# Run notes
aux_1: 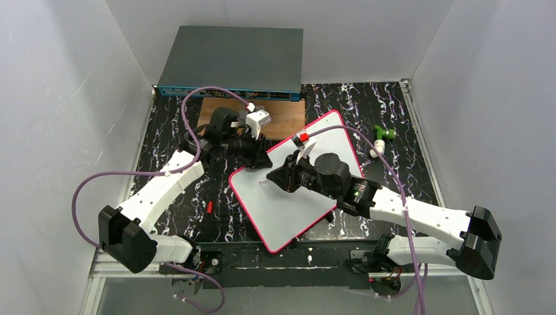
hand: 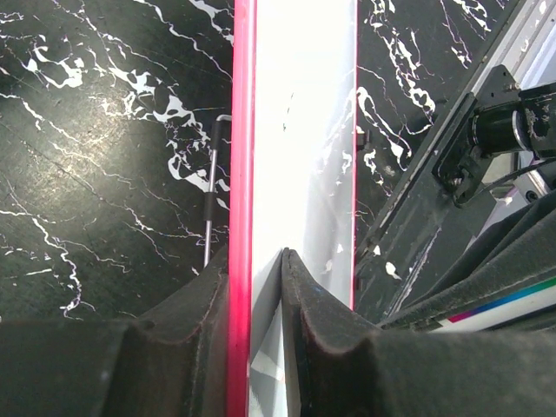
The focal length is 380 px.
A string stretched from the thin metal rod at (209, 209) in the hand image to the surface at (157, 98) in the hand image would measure 107 millimeters.
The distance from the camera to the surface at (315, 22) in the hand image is 183 millimeters.
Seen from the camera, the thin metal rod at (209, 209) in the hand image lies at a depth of 345 millimeters.
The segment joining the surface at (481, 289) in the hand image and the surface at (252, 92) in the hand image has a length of 96 millimeters.
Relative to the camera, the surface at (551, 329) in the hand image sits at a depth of 112 millimeters.
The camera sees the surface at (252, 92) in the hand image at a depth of 112 millimeters.
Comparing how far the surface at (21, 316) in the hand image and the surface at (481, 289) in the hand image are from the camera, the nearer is the surface at (481, 289) in the hand image.
